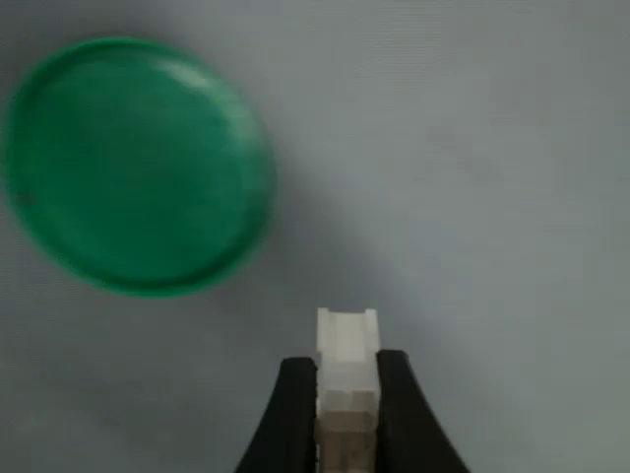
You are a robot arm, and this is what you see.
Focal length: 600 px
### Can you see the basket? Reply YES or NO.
NO

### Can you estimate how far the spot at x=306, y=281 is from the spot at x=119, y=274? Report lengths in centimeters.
Approx. 6.7 cm

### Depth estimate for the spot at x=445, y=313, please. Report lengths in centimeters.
Approx. 23.3 cm

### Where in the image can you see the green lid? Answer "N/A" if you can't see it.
x=134, y=163

